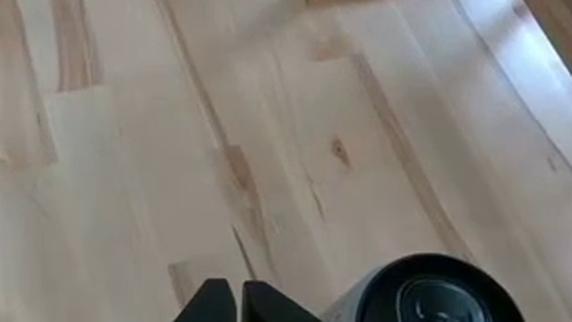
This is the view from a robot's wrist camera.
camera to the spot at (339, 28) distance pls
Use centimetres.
44.0
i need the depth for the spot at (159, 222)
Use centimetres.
33.9
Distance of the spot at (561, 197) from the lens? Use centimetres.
41.3
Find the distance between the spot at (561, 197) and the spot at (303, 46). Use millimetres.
196
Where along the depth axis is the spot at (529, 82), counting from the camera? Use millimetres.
454
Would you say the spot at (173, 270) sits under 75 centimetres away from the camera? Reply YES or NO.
YES
